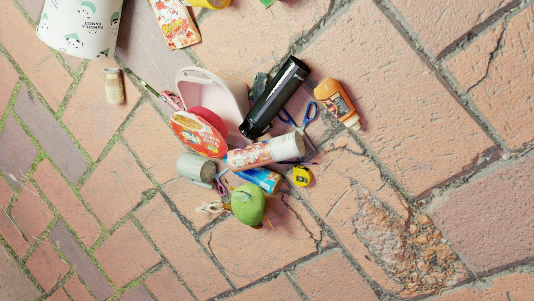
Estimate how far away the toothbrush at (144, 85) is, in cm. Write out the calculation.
Opposite edges: (124, 68), (166, 101)
Physical size across the line of sight ≈ 17.7 cm
Size in the image = √((166 − 124)² + (101 − 68)²) = 53 px
Focal length ≈ 380 px
Distance = focal length × physical size ÷ size in the image = 380 × 17.7 ÷ 53 = 126.9 cm
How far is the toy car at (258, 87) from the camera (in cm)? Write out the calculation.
Opposite edges: (263, 72), (254, 102)
Physical size across the line of sight ≈ 8.8 cm
Size in the image = √((263 − 254)² + (102 − 72)²) = 31 px
Distance = focal length × physical size ÷ size in the image = 380 × 8.8 ÷ 31 = 107.9 cm
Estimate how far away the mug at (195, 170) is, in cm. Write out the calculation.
Opposite edges: (176, 161), (215, 174)
Physical size across the line of sight ≈ 13.4 cm
Size in the image = √((215 − 176)² + (174 − 161)²) = 41 px
Distance = focal length × physical size ÷ size in the image = 380 × 13.4 ÷ 41 = 124.2 cm
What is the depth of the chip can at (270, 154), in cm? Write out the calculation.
Opposite edges: (226, 161), (304, 142)
Physical size across the line of sight ≈ 22.4 cm
Size in the image = √((304 − 226)² + (161 − 142)²) = 80 px
Distance = focal length × physical size ÷ size in the image = 380 × 22.4 ÷ 80 = 106.4 cm
